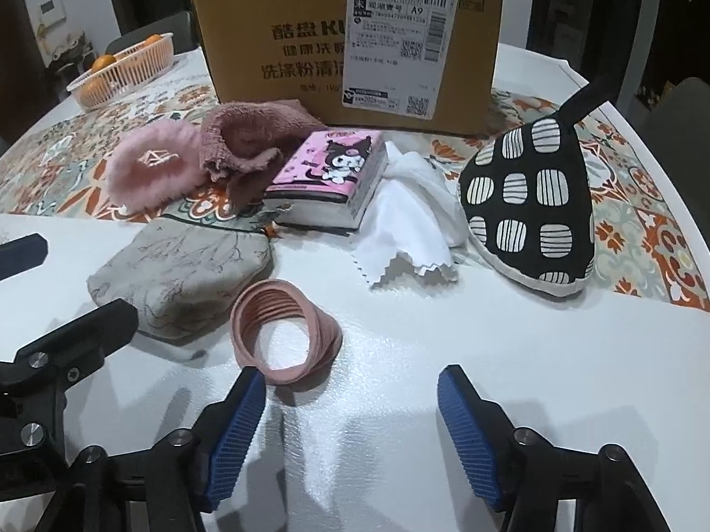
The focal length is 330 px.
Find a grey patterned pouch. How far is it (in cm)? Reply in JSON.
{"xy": [178, 273], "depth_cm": 14.8}
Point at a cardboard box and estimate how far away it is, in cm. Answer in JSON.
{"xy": [264, 19], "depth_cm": 18.2}
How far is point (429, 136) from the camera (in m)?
0.247
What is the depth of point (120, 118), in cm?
37.1
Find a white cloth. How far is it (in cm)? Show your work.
Location: (414, 219)
Opposite edges: (367, 208), (463, 244)
Span in pixels = √((463 − 367)² + (244 − 208)²) = 103 px
Physical span ≈ 5.6 cm
Depth = focal length × physical span / span in pixels = 330 × 5.6 / 103 = 17.9 cm
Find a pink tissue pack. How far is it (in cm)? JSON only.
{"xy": [324, 187], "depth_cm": 16.6}
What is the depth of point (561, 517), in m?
0.093
